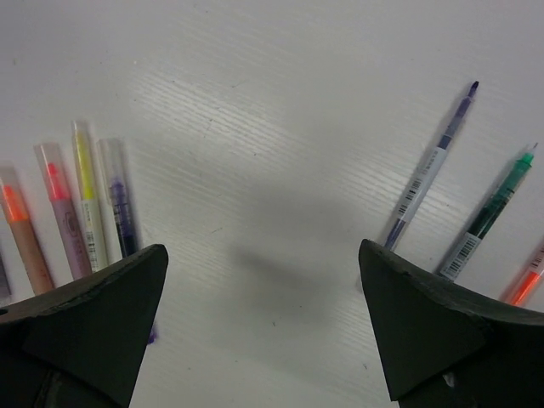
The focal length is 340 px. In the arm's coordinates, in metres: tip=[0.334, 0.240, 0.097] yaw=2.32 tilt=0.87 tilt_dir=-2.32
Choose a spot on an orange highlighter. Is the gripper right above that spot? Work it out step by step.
Orange highlighter: pixel (14, 207)
Where the gripper would land: (275, 235)
Error right in the picture ≈ -0.179 m
Error up in the picture ≈ 0.020 m
Picture right, in the arm's axes = (cos(yaw), sin(yaw)) = (cos(2.32), sin(2.32)) = (-0.681, 0.732)
Picture up, in the arm's axes = (-sin(yaw), cos(yaw)) = (-0.732, -0.681)
Move = error right · picture right + error up · picture up = -0.179 · (-0.681, 0.732) + 0.020 · (-0.732, -0.681) = (0.107, -0.145) m
New position = tip + move = (0.334, 0.240) + (0.107, -0.145) = (0.441, 0.095) m
Length of the move = √(0.107² + (-0.145)²) = 0.180 m
Lined up (within 0.02 m)? 0.180 ≥ 0.02, so no
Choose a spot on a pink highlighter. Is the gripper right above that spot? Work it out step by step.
Pink highlighter: pixel (48, 152)
Where the gripper would land: (275, 235)
Error right in the picture ≈ -0.154 m
Error up in the picture ≈ 0.057 m
Picture right, in the arm's axes = (cos(yaw), sin(yaw)) = (cos(2.32), sin(2.32)) = (-0.681, 0.732)
Picture up, in the arm's axes = (-sin(yaw), cos(yaw)) = (-0.732, -0.681)
Move = error right · picture right + error up · picture up = -0.154 · (-0.681, 0.732) + 0.057 · (-0.732, -0.681) = (0.063, -0.152) m
New position = tip + move = (0.334, 0.240) + (0.063, -0.152) = (0.397, 0.088) m
Length of the move = √(0.063² + (-0.152)²) = 0.165 m
Lined up (within 0.02 m)? 0.165 ≥ 0.02, so no
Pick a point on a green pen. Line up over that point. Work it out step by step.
Green pen: pixel (457, 258)
Where the gripper would land: (275, 235)
Error right in the picture ≈ 0.111 m
Error up in the picture ≈ -0.014 m
Picture right, in the arm's axes = (cos(yaw), sin(yaw)) = (cos(2.32), sin(2.32)) = (-0.681, 0.732)
Picture up, in the arm's axes = (-sin(yaw), cos(yaw)) = (-0.732, -0.681)
Move = error right · picture right + error up · picture up = 0.111 · (-0.681, 0.732) + (-0.014) · (-0.732, -0.681) = (-0.065, 0.091) m
New position = tip + move = (0.334, 0.240) + (-0.065, 0.091) = (0.269, 0.331) m
Length of the move = √((-0.065)² + 0.091²) = 0.112 m
Lined up to begin with (within 0.02 m)? 0.112 ≥ 0.02, so no
